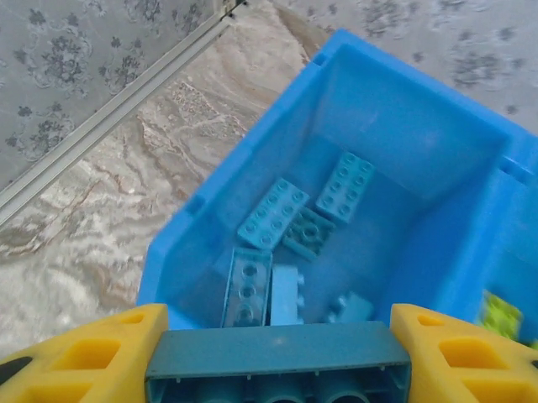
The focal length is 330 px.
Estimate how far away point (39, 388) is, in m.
0.053
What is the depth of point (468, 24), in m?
0.317
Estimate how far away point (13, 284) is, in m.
0.260
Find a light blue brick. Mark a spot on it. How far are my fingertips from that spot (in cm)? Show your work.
Where the fingertips would meet: pixel (277, 326), depth ≈ 9.3 cm
Light blue brick: pixel (245, 301), depth ≈ 24.8 cm
Ahead = object depth − fingertip depth = 24.8 − 9.3 = 15.5 cm
Right of the fingertips ≈ -2.2 cm
Down from the fingertips ≈ 4.0 cm
Distance = √(ahead² + right² + down²) = √(15.5² + (-2.2)² + 4.0²) = 16.2 cm
